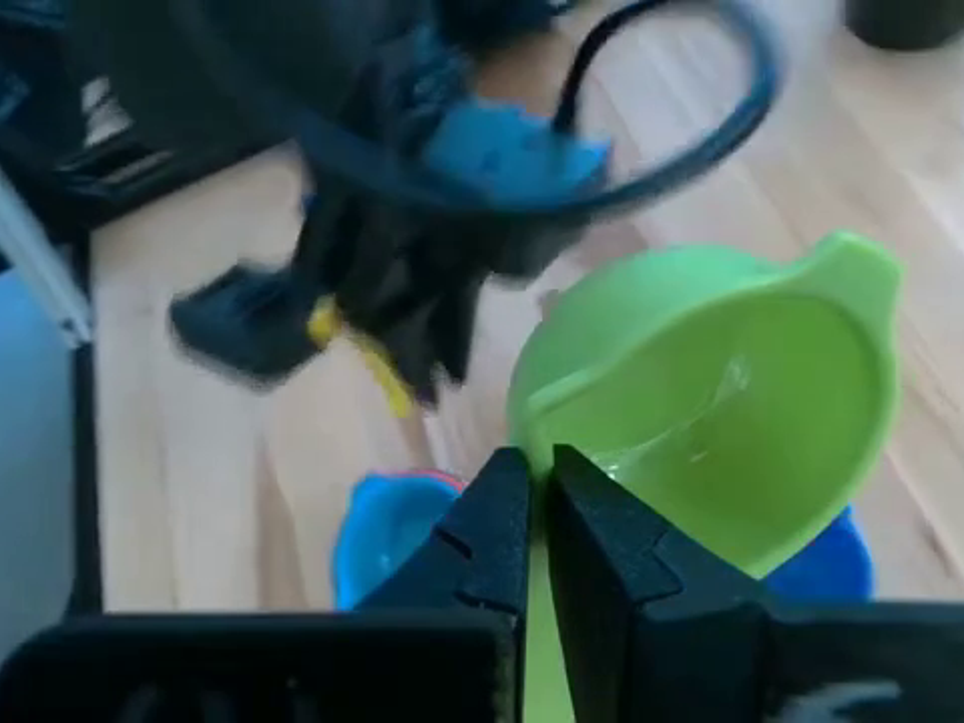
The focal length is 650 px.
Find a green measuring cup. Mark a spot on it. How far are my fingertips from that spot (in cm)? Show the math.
Where the fingertips would meet: pixel (536, 475), depth ≈ 10.9 cm
Green measuring cup: pixel (705, 368), depth ≈ 13.5 cm
Ahead = object depth - fingertip depth = 13.5 - 10.9 = 2.6 cm
Right of the fingertips ≈ 3.8 cm
Down from the fingertips ≈ -1.8 cm
Distance = √(ahead² + right² + down²) = √(2.6² + 3.8² + (-1.8)²) = 4.9 cm
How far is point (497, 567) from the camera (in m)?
0.065
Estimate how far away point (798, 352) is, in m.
0.126
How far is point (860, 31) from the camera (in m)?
0.409
